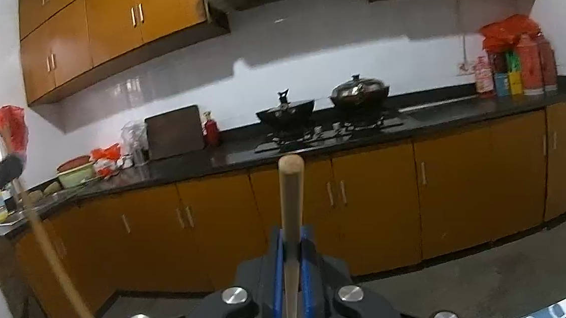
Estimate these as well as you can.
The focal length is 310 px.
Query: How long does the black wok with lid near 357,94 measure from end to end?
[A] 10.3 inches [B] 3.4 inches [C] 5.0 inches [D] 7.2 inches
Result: [A]
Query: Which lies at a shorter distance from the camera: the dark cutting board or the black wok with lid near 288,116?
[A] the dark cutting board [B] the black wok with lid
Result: [B]
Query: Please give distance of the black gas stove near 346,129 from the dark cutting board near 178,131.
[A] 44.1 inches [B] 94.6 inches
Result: [A]
